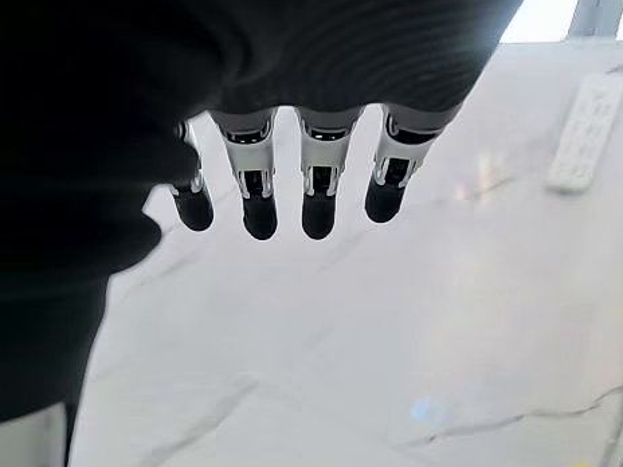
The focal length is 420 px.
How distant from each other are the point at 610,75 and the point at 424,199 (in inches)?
14.50

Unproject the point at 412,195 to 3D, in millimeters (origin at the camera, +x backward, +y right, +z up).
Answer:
(-885, 202, 74)

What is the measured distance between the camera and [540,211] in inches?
31.31

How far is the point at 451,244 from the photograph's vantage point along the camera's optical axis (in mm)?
828

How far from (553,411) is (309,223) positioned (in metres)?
0.687

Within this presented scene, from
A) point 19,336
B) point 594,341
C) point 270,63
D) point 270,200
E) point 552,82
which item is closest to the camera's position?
point 19,336

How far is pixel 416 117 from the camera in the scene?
0.324 ft

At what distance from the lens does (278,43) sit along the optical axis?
0.067 meters

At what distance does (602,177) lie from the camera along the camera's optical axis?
780mm

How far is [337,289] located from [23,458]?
825 millimetres

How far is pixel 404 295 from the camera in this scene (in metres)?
0.823

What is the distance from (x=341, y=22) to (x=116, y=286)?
3.860 ft

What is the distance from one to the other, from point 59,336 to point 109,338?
114.8 centimetres

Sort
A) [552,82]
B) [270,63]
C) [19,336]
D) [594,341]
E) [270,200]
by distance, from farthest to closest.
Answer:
1. [552,82]
2. [594,341]
3. [270,200]
4. [270,63]
5. [19,336]

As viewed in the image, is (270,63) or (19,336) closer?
(19,336)

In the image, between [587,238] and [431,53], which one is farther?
[587,238]

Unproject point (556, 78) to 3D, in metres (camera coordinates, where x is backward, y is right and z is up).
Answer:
(-0.865, 0.453, 0.283)

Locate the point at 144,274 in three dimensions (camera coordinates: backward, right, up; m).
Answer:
(-1.078, -0.440, -0.108)

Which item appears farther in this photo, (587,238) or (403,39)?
(587,238)

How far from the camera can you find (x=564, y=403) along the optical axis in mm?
685

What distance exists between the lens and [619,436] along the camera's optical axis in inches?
25.38

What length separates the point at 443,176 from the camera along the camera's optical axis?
2.875 feet

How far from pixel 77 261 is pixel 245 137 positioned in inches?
3.75
